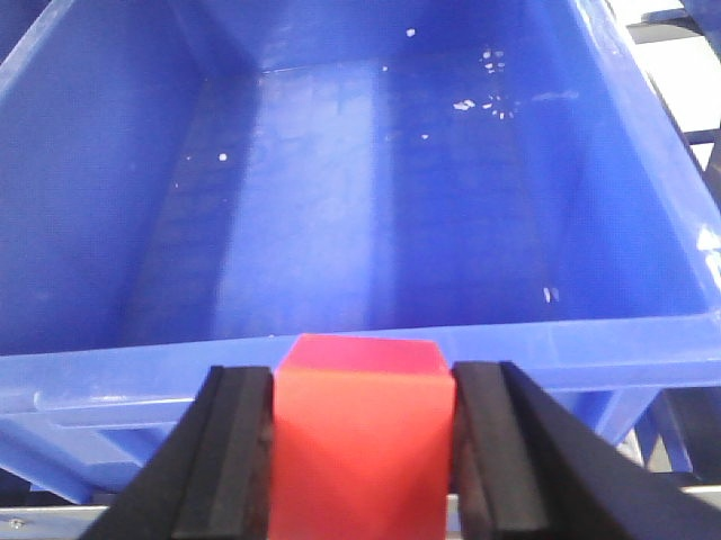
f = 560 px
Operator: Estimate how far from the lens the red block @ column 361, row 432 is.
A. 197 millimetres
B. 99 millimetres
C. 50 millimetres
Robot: B. 99 millimetres
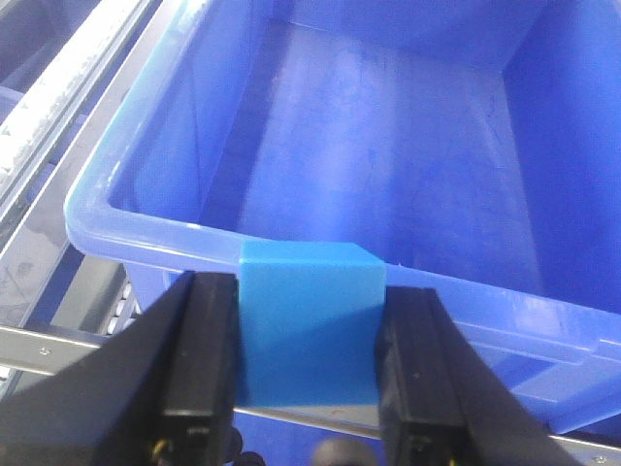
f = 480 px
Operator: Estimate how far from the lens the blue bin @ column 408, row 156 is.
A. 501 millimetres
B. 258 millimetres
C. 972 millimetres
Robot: A. 501 millimetres
